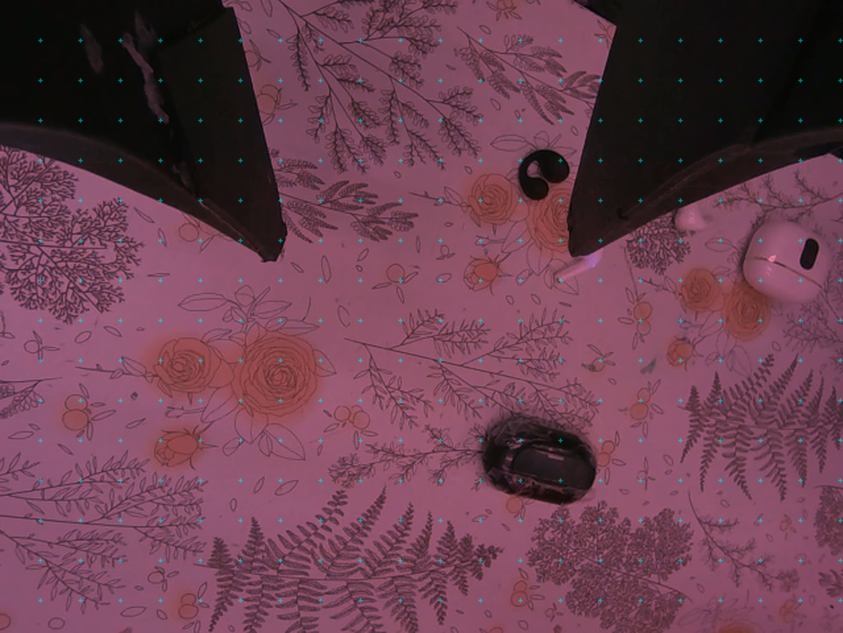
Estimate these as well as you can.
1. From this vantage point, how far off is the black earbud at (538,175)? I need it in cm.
27.6
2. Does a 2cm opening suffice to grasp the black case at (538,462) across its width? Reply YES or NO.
NO
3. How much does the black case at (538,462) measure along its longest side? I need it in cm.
6.5
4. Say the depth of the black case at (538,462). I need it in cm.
26.8
